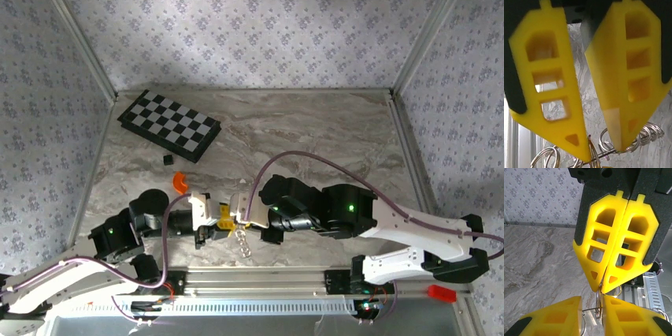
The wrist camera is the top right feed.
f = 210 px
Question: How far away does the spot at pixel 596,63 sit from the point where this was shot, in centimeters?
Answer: Roughly 11.0cm.

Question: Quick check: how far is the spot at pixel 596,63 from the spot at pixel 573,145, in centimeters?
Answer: Roughly 4.4cm.

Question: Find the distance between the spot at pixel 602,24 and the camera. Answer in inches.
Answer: Roughly 3.6in.

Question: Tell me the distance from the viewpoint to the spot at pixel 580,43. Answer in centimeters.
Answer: Roughly 46.0cm.

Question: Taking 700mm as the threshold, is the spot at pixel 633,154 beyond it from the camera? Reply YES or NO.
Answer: NO.

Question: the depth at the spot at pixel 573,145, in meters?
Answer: Roughly 0.085m.

